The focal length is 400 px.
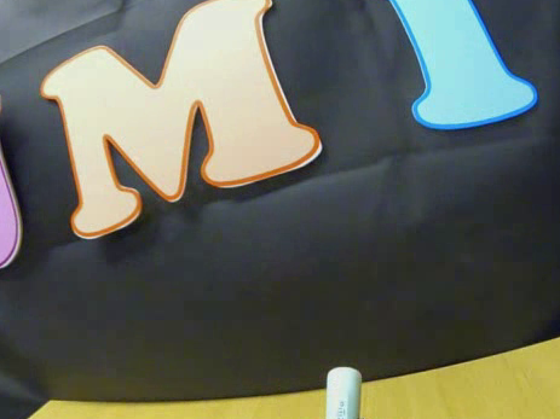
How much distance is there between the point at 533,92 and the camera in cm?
40.4

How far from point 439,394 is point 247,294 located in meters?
0.289

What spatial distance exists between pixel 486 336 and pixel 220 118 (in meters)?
0.479

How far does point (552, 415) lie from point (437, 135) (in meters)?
0.391

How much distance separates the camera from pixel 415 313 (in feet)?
1.507

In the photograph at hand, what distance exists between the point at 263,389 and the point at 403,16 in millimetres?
620

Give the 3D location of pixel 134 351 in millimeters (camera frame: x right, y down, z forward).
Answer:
(-228, 233, 522)

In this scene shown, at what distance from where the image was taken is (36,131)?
1.594 feet

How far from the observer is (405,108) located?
433 mm

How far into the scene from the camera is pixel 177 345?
522 mm

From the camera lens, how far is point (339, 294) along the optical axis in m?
0.471

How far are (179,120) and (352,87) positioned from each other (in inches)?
8.52

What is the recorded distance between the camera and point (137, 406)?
56.4cm

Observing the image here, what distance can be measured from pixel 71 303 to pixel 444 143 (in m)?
0.566

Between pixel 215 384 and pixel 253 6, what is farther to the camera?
pixel 215 384

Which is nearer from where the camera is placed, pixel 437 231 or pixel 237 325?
pixel 437 231

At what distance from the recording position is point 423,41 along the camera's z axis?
0.425m

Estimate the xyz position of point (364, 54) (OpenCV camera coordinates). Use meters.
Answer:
(0.096, -0.221, 0.439)

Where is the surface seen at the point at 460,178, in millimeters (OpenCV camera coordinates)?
(213, -48, 429)

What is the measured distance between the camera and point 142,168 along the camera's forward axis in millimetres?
484

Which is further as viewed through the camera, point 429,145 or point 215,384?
point 215,384
